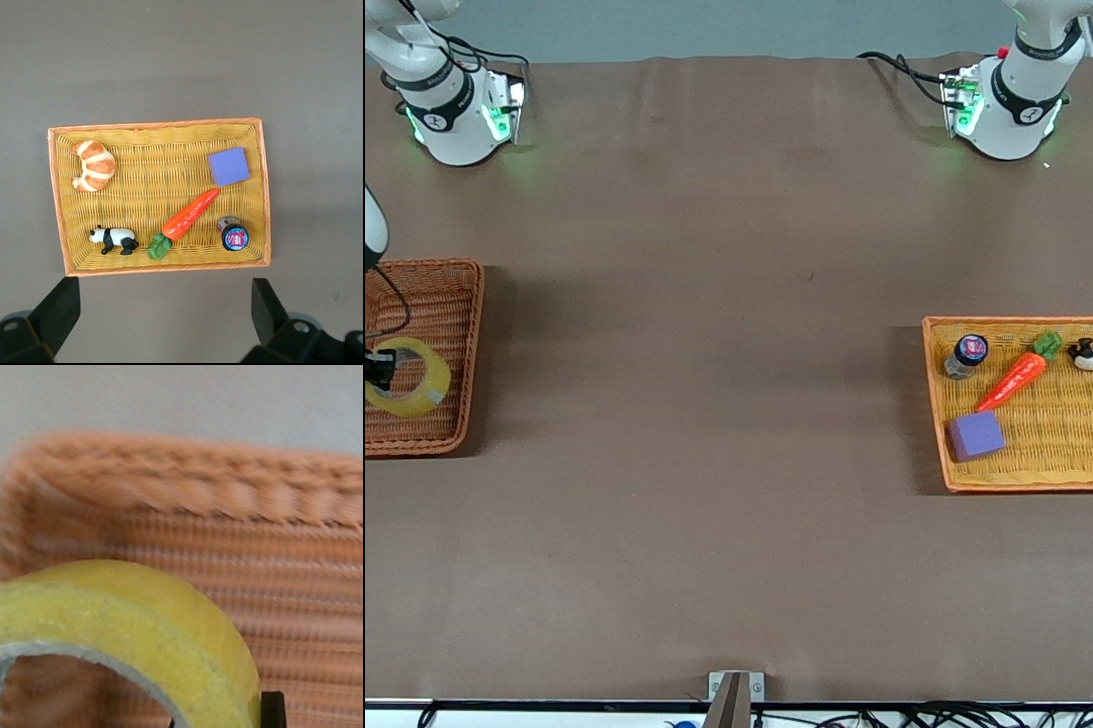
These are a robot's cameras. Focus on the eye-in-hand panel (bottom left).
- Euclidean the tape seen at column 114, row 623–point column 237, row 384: 17.5 centimetres
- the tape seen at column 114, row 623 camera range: 12.0 centimetres
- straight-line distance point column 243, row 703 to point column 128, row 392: 19.0 centimetres
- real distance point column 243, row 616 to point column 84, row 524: 9.9 centimetres
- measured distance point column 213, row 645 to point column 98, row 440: 11.9 centimetres
